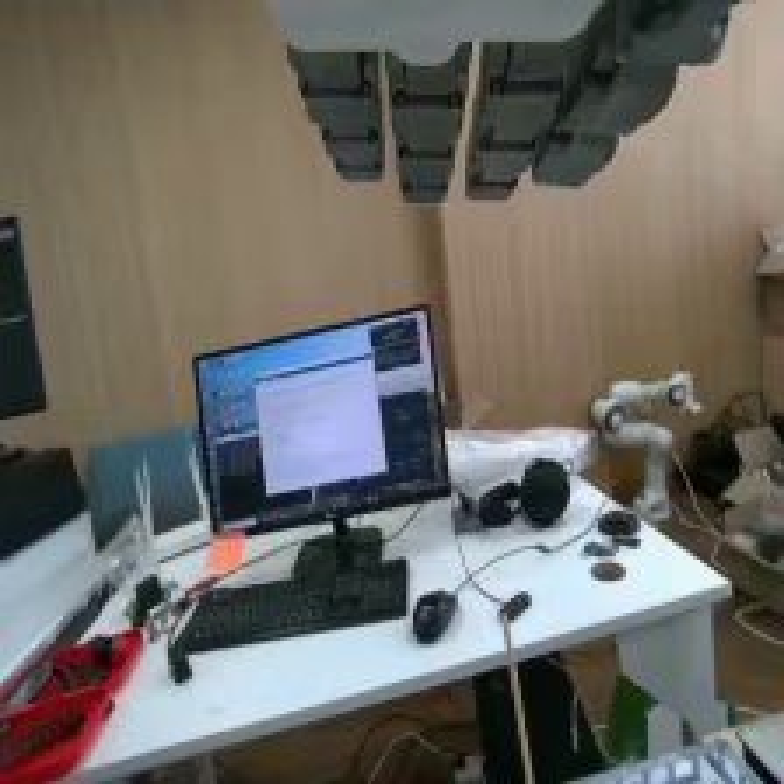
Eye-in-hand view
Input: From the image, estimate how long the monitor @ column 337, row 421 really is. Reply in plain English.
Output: About 52.6 centimetres.
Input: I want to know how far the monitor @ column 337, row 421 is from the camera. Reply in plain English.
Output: The depth is 106.8 centimetres.
